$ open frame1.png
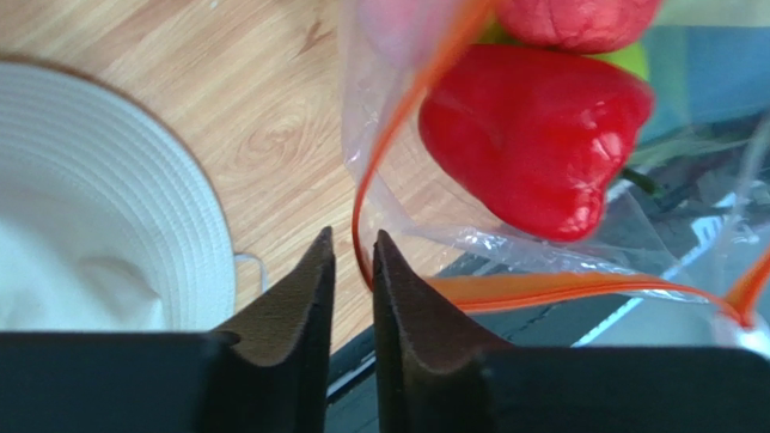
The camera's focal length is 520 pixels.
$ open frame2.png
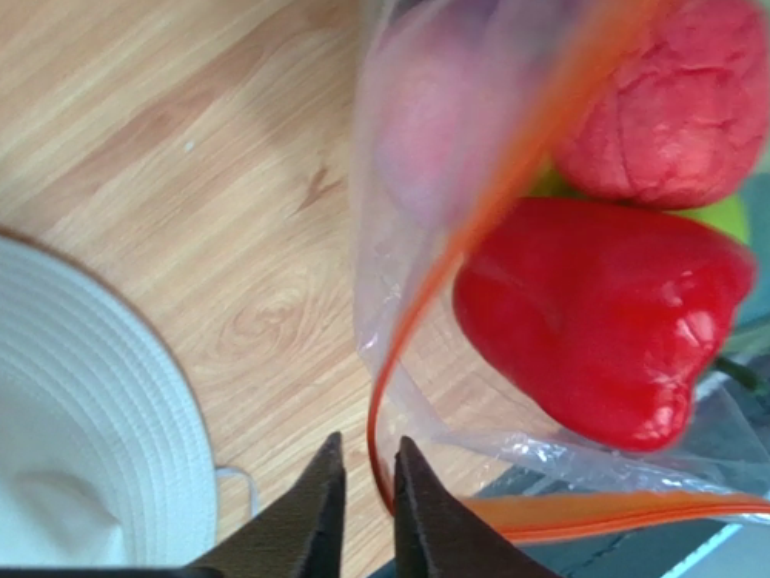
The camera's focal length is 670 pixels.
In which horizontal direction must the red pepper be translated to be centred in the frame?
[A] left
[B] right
[A] left

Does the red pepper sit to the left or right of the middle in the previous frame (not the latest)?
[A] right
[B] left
[A] right

